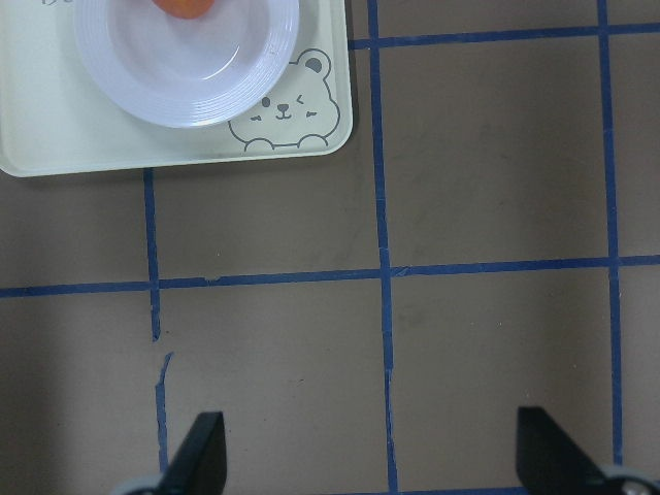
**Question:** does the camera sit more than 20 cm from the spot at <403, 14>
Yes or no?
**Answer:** Yes

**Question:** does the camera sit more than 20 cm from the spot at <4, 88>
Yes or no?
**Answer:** Yes

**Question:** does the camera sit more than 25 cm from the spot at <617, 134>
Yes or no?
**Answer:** Yes

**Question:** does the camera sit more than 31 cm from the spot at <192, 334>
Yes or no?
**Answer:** Yes

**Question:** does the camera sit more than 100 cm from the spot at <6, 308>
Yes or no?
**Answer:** No

